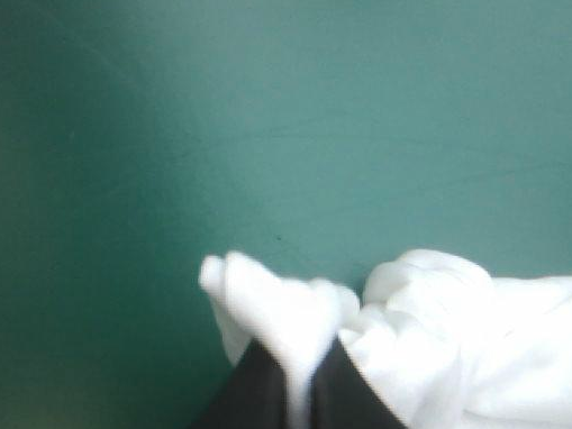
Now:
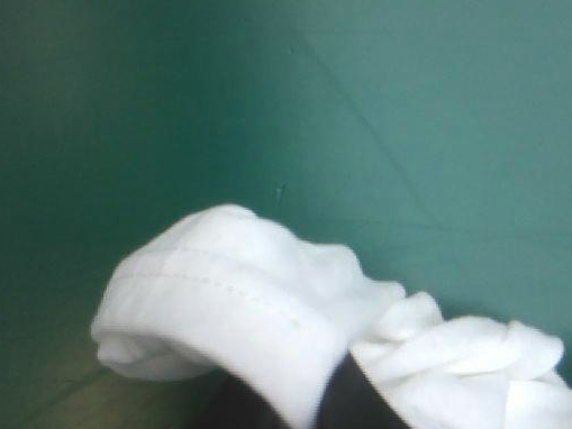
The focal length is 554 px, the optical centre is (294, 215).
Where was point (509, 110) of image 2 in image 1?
[226, 55]
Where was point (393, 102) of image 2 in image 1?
[147, 63]
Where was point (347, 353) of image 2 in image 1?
on the gripper
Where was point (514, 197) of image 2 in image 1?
[240, 110]
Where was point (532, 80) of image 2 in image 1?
[237, 34]
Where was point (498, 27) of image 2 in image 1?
[209, 4]
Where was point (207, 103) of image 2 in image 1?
[9, 87]
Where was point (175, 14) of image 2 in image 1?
out of view
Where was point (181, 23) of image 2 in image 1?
out of view
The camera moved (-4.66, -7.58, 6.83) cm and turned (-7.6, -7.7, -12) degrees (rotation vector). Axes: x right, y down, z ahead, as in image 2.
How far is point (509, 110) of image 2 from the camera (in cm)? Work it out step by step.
Match in image 1: (226, 55)
Lens distortion: small
With the camera's turn undone = (226, 55) rotated by (7.6, 7.7, 12) degrees = (343, -31)
Shift in x = 343 - 509 = -166 px
Pixels from centre = 343 - 294 = 49 px
Depth = (focal length · move right - pixels from centre · move ahead) / shift = (554 · (-4.66) - 49 · 6.83) / (-166) = (-2581.64 - 334.67) / (-166) = -2916.31 / (-166) = 17.6 cm
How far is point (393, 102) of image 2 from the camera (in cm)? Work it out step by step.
Match in image 1: (147, 63)
Lens distortion: small
With the camera's turn undone = (147, 63) rotated by (7.6, 7.7, 12) degrees = (262, -35)
Shift in y = -35 - 102 = -137 px
Pixels from centre = -35 - 215 = -250 px
Depth = (focal length · move down - pixels from centre · move ahead) / shift = (554 · (-7.58) - (-250) · 6.83) / (-137) = (-4199.32 - (-1707.5)) / (-137) = -2491.82 / (-137) = 18.2 cm
